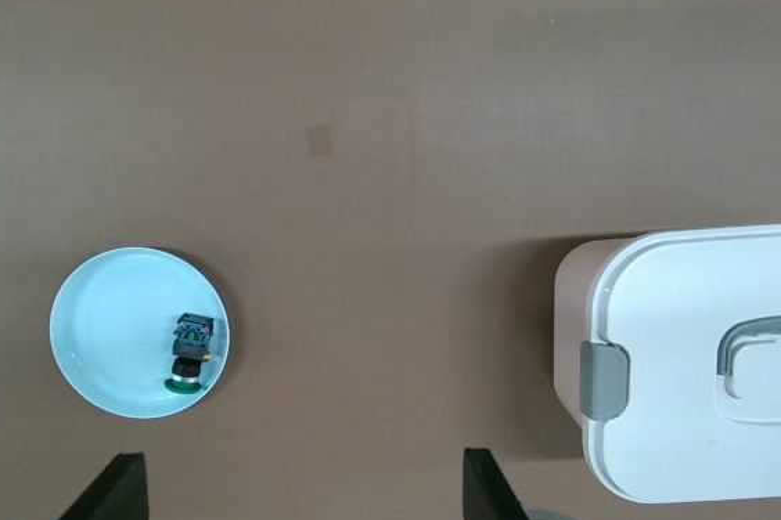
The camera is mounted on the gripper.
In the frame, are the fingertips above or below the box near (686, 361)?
below

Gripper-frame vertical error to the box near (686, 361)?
down 4.5 centimeters

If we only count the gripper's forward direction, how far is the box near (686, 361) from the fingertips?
26.4 centimeters

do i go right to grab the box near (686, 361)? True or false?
true

